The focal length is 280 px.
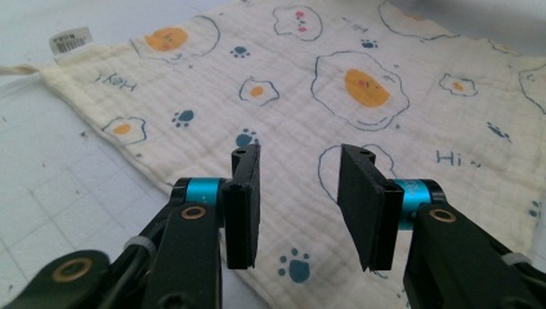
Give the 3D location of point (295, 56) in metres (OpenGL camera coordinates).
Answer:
(0.019, 0.084, -0.237)

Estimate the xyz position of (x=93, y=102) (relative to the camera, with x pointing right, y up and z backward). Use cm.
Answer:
(-12.5, 3.6, -19.3)

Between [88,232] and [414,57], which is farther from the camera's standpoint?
[414,57]

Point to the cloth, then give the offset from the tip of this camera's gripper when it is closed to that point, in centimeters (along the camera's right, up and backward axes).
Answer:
(335, 110), offset (3.4, 3.9, -8.2)

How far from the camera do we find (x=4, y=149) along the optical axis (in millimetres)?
164

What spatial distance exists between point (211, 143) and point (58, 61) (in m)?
0.16

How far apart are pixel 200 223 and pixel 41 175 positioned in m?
0.14

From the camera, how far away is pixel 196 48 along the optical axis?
240 millimetres

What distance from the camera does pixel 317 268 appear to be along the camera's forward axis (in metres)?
0.13

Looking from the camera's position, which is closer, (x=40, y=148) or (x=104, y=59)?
(x=40, y=148)

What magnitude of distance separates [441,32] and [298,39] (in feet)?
0.47

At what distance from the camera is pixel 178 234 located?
6.1 cm

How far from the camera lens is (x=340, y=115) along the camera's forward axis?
0.19 metres

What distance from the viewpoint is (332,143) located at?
17.6 cm

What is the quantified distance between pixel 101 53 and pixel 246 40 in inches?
4.82

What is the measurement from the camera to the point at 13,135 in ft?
0.56

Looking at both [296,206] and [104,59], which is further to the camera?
[104,59]

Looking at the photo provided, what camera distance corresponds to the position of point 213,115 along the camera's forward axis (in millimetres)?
188
